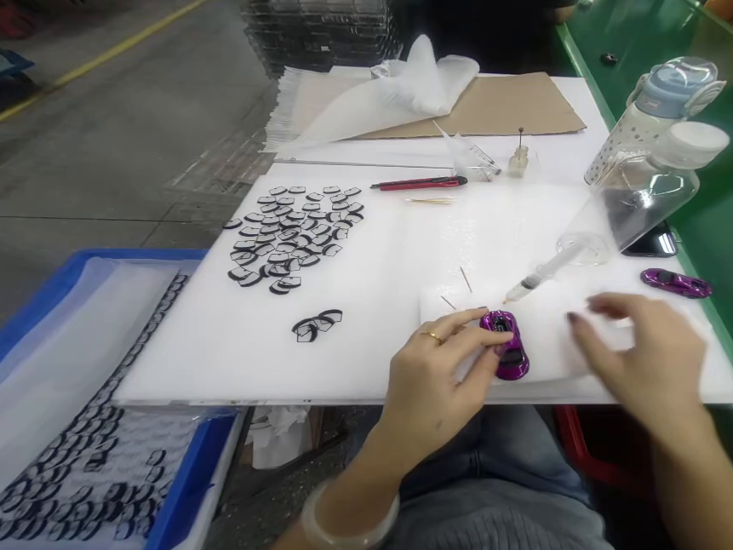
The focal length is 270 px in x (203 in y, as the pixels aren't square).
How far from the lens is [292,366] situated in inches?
11.75

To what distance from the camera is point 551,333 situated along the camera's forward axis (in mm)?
209

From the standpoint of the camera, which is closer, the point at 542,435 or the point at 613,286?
the point at 613,286

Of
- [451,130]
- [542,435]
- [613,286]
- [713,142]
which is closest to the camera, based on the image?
[713,142]

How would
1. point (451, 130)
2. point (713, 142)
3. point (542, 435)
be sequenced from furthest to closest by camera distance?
point (451, 130) → point (542, 435) → point (713, 142)

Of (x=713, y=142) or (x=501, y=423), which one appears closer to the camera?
(x=713, y=142)

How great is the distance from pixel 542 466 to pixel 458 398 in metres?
0.303

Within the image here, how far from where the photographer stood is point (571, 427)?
1.934ft

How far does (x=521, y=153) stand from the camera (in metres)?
0.349

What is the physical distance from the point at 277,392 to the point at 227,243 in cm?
24.2

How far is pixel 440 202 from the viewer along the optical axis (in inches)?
14.77

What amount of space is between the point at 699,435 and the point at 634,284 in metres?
0.199

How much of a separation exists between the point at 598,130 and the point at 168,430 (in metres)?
1.017

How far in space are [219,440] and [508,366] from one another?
48.2cm

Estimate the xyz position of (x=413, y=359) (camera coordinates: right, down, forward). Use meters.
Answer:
(0.030, 0.074, 0.176)

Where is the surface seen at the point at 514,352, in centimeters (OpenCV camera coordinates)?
(11.6, 8.4, 19.0)

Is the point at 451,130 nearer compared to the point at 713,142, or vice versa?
the point at 713,142

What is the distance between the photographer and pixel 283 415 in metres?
0.767

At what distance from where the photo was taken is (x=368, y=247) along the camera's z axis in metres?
0.354

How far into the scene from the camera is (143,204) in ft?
6.490

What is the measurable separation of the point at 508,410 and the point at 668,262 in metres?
0.361

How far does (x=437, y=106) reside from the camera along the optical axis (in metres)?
0.512

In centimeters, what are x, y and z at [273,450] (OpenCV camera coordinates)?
(-20.7, 55.9, 73.4)
